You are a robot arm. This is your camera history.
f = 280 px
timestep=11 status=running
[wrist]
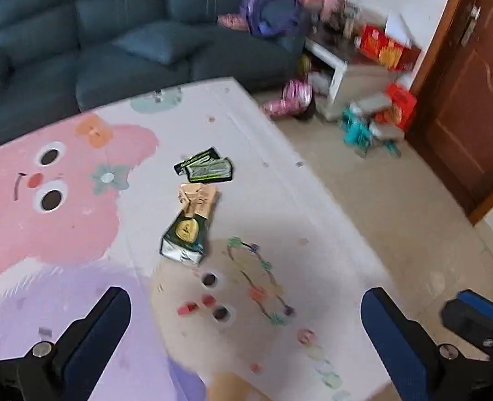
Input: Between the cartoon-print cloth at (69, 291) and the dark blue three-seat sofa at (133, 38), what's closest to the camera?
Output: the cartoon-print cloth
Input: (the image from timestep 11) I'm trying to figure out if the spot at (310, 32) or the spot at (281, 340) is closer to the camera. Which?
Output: the spot at (281, 340)
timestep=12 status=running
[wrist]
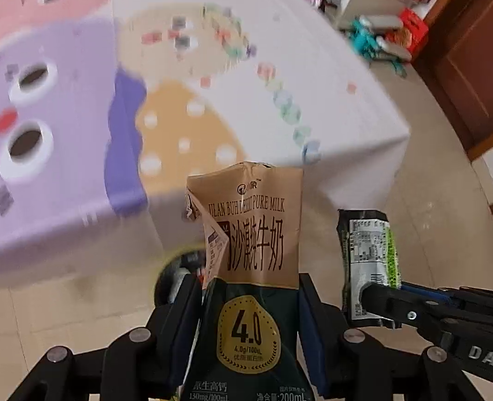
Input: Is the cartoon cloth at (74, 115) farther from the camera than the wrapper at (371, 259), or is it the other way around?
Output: the cartoon cloth
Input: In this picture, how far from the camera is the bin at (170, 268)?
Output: 0.62 m
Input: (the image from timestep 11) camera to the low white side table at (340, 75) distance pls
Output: 1.40 m
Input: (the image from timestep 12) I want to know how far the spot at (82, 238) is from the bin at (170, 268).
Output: 0.42 m
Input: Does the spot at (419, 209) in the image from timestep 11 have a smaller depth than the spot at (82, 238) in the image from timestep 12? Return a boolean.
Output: false
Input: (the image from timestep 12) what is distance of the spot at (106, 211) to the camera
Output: 0.20 m
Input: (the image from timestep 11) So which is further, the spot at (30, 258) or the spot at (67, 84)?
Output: the spot at (67, 84)
